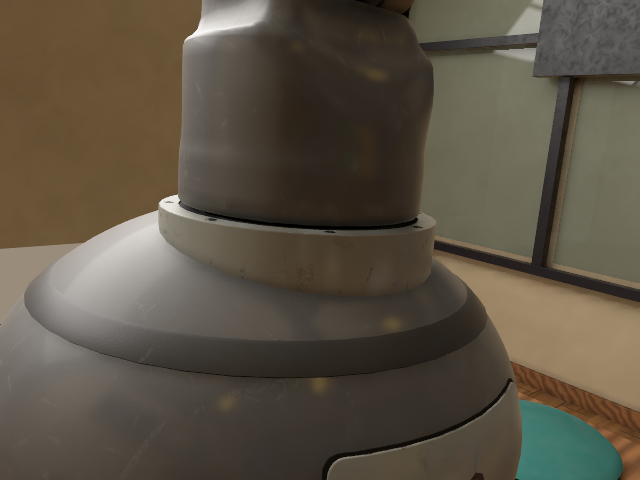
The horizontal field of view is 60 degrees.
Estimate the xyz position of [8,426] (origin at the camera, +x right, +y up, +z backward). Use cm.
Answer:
(-14.0, -8.4, -24.6)

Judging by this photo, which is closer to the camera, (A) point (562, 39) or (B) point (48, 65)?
(A) point (562, 39)

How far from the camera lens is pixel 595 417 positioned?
2.41 meters

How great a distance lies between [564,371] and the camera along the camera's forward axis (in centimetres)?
255.8

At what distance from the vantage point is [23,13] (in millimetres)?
4277

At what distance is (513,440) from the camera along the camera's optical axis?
0.944 feet

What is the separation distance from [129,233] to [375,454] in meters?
0.18

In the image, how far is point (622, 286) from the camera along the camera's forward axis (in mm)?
2295

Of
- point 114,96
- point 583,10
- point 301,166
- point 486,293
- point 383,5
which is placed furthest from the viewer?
point 114,96

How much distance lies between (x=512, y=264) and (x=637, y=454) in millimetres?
1373

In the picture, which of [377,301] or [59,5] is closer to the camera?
[377,301]

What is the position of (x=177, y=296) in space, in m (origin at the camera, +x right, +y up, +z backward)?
(-0.066, -0.026, -0.254)

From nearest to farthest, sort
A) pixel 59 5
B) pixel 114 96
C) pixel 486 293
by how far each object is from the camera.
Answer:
pixel 486 293 → pixel 59 5 → pixel 114 96

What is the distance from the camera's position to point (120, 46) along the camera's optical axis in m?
4.80

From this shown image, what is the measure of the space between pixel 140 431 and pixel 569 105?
2.58 metres

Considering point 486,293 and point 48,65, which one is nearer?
point 486,293

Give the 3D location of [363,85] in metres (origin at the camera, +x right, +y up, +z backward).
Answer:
(0.021, 0.074, -0.264)

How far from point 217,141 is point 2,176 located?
4.85m

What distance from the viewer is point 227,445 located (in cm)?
21.8

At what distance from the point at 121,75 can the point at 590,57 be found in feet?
12.87

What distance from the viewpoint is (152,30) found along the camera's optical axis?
16.236 feet

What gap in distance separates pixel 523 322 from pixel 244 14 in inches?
105.82

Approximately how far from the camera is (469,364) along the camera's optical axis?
0.909 feet
